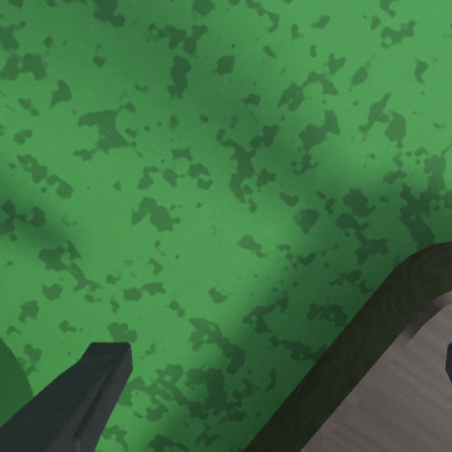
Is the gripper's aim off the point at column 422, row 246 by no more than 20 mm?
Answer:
nope
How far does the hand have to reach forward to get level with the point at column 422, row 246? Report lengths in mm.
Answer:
31 mm
